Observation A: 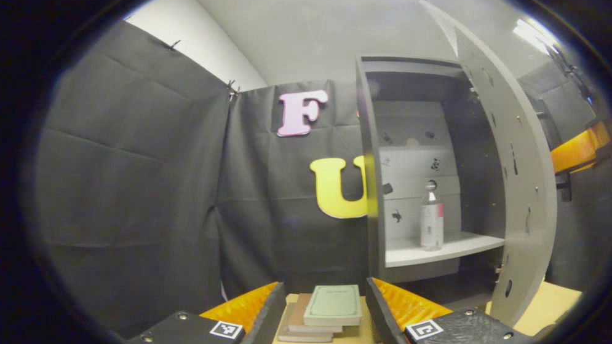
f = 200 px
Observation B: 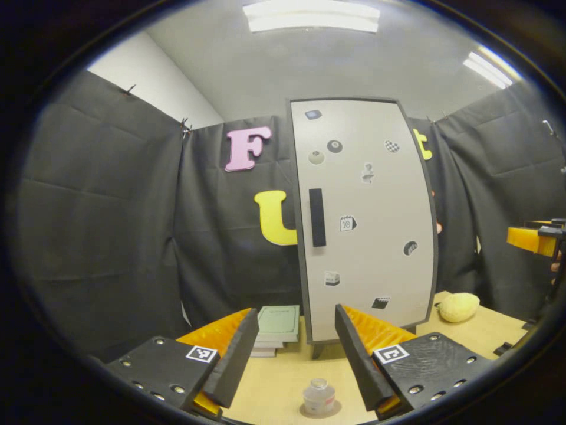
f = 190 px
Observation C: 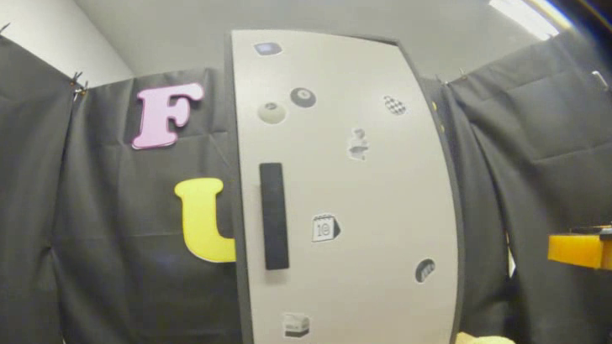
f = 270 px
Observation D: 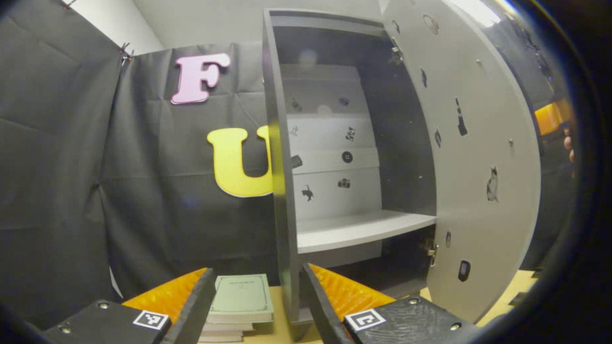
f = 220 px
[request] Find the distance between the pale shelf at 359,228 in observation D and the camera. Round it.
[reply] roughly 51 cm
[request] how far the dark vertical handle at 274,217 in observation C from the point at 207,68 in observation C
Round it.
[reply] roughly 115 cm
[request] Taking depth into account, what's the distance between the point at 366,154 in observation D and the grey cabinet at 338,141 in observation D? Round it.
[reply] roughly 12 cm
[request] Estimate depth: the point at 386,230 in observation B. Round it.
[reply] roughly 46 cm
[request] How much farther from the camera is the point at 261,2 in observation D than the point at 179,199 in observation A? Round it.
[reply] 76 cm
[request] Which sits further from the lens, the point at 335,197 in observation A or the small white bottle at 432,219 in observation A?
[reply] the point at 335,197 in observation A
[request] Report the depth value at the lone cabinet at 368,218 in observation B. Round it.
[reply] roughly 47 cm
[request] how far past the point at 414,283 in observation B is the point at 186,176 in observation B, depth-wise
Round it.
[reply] roughly 74 cm
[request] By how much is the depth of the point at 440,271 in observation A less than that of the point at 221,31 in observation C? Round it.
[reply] 158 cm
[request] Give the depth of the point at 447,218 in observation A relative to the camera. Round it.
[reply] roughly 62 cm
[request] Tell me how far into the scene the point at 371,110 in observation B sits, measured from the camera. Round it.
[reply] roughly 52 cm
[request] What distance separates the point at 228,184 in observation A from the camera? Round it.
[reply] roughly 105 cm
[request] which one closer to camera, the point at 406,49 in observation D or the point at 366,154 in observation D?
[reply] the point at 406,49 in observation D
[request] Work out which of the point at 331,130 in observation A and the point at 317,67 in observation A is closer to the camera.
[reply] the point at 331,130 in observation A
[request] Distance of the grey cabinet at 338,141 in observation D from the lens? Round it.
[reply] roughly 78 cm
